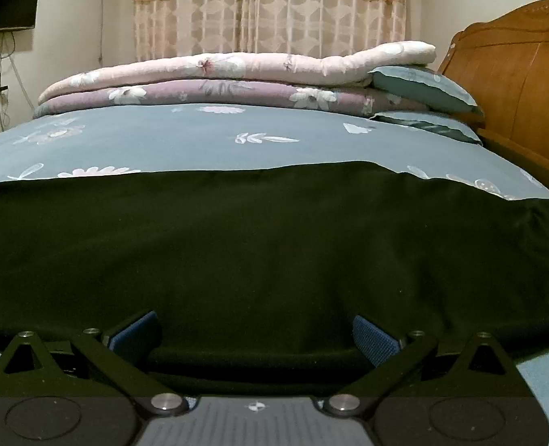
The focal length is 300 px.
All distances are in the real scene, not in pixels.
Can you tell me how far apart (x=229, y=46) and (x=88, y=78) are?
1477 mm

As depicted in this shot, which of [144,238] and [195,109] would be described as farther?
[195,109]

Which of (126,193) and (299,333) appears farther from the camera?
(126,193)

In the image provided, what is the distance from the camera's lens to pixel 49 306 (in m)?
0.138

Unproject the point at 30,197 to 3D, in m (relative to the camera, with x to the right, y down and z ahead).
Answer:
(-0.268, -0.034, 0.250)

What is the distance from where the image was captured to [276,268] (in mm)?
185

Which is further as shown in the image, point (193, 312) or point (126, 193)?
point (126, 193)

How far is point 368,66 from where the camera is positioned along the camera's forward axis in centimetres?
92.6

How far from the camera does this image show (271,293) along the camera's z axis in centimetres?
16.6

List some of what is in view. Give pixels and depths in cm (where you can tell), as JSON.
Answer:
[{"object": "blue floral bedsheet", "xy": [185, 137], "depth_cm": 51.7}, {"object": "wooden headboard", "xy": [529, 88]}]

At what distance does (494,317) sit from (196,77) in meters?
1.221

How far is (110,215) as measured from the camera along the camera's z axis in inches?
8.97

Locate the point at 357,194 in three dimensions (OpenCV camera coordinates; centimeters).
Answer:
(8.2, -2.8, 28.5)

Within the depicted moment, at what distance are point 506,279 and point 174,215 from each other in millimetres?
272

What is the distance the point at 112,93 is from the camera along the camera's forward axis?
43.65 inches

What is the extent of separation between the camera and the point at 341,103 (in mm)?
1016

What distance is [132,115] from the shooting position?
78.3cm

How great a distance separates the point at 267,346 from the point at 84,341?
8.4 centimetres
